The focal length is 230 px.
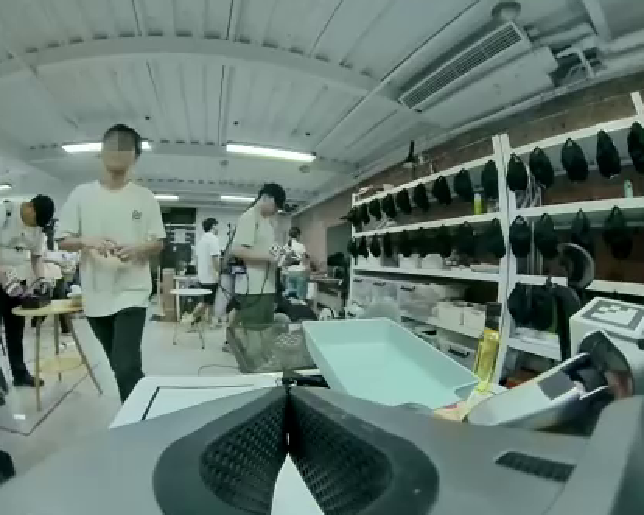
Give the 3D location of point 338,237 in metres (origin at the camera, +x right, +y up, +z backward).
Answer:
(0.318, 0.391, -4.554)

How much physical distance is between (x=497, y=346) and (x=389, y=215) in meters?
2.437

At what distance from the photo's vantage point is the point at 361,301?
3081 mm

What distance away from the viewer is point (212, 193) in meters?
4.694

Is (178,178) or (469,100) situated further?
(178,178)

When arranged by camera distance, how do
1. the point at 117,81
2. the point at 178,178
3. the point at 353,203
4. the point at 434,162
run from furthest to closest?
the point at 178,178, the point at 353,203, the point at 434,162, the point at 117,81

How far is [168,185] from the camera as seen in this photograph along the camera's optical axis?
436.0 cm

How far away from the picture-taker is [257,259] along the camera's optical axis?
5.616ft

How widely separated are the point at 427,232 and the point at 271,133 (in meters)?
2.676

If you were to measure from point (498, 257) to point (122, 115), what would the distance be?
437.2 centimetres

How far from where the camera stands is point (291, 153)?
320.9 centimetres

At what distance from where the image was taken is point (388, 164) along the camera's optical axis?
3.720 metres

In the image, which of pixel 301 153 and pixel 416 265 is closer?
pixel 416 265

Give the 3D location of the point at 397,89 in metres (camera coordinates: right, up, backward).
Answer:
(0.887, 1.858, -2.324)

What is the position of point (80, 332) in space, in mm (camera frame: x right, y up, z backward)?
(-3530, -1083, -2263)

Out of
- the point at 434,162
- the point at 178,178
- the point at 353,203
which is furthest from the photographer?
the point at 178,178

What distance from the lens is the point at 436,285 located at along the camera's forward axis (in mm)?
2156

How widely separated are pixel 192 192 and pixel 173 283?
2.173 m

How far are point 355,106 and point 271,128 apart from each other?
1.320 metres

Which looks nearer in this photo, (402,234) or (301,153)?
(402,234)

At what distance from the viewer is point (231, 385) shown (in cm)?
45.0

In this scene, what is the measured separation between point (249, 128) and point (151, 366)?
11.170ft

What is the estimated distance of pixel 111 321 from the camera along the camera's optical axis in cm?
91.6
